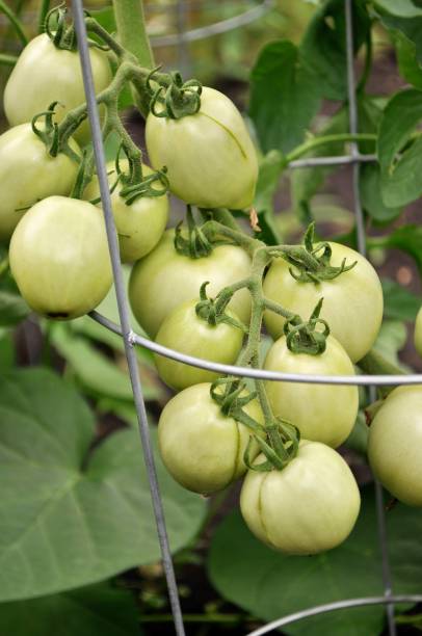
[INFO] the unripe tomato near <61, 258> width, estimated: 5 centimeters
[INFO] direct distance the tomato calyx near <311, 260>–the green leaf near <282, 97>: 35 centimeters
[INFO] width of the green leaf near <282, 97> in scene: 5 centimeters
